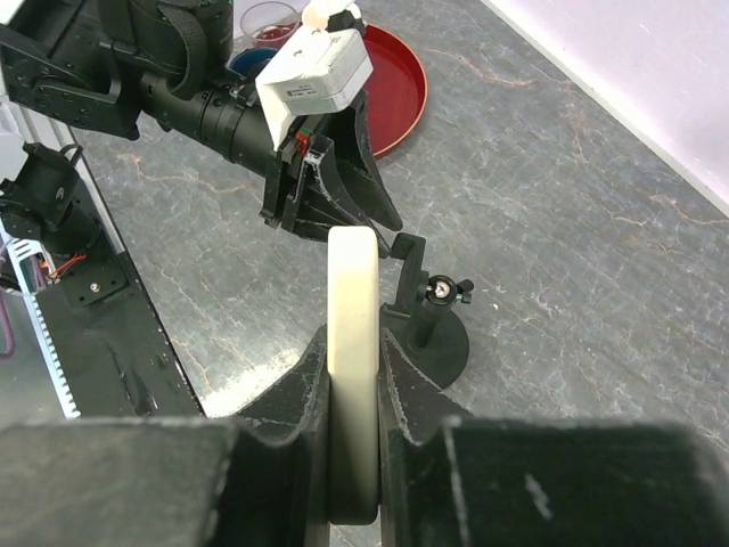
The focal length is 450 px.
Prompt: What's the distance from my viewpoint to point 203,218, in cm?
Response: 59 cm

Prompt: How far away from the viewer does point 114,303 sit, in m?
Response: 0.54 m

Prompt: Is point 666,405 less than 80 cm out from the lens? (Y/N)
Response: Y

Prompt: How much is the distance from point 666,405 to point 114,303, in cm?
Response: 65 cm

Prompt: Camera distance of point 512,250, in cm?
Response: 57 cm

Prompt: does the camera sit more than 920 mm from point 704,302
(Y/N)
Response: N

